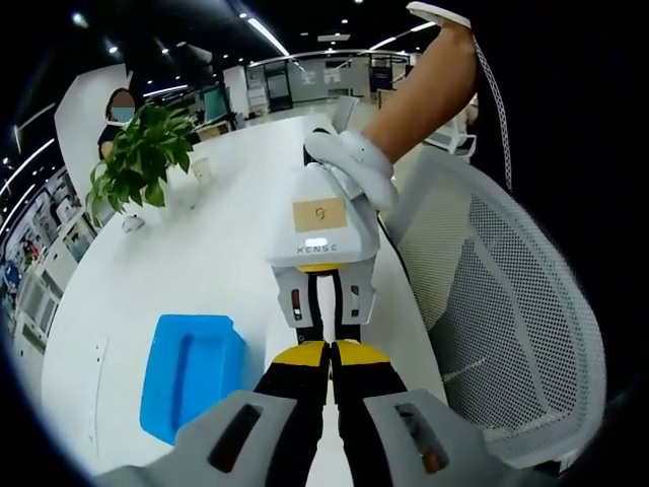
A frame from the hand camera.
Give the depth of pixel (x=496, y=254) relative to the camera. -> 8.0 inches
Any idea how far pixel (x=326, y=227) is from pixel (x=401, y=197)? -> 11.3 inches
At what distance from the camera does pixel (x=326, y=227) appear? -> 4.0 inches
What's the camera depth reading for pixel (x=494, y=340)? -> 7.1 inches
How far is pixel (x=401, y=197) from where the picture was taken? -> 13.8 inches
Farther one, pixel (x=364, y=145) or pixel (x=309, y=296)? -> pixel (x=309, y=296)
Depth of pixel (x=303, y=184) from the viewer? -> 4.1 inches
Can you measure pixel (x=303, y=184) to pixel (x=309, y=296)? -> 3.9 inches
